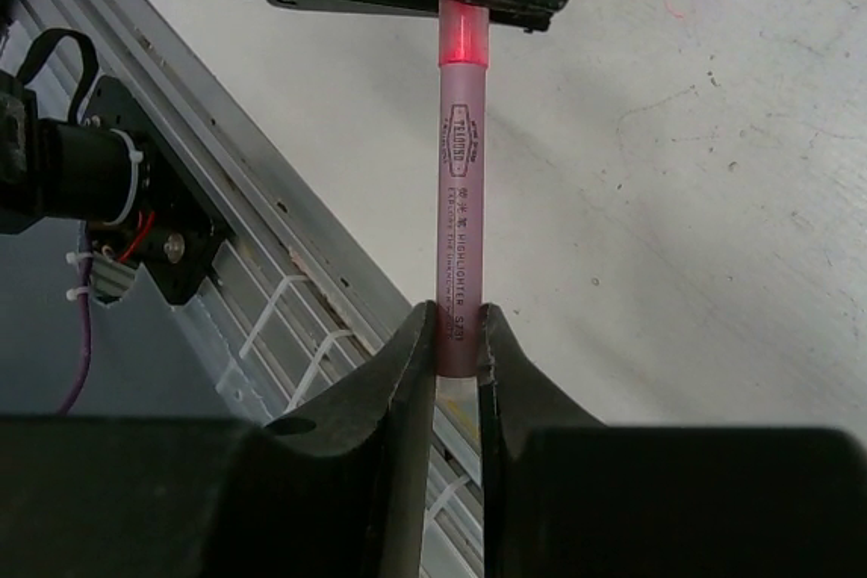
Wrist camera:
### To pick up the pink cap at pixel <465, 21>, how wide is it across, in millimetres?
11 millimetres

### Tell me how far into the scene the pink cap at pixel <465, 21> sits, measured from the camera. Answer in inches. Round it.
5 inches

